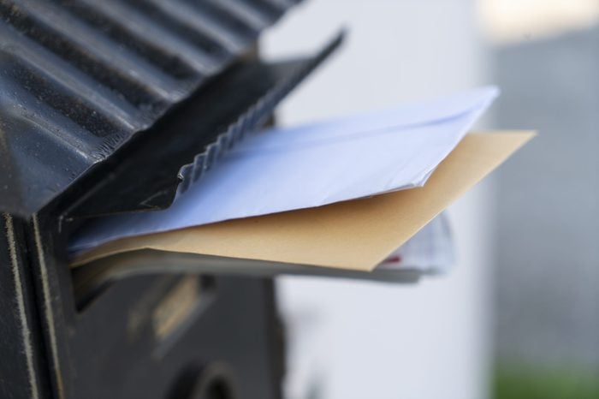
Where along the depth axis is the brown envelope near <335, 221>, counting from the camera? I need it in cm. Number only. 46.0
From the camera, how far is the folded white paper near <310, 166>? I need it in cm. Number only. 49.6
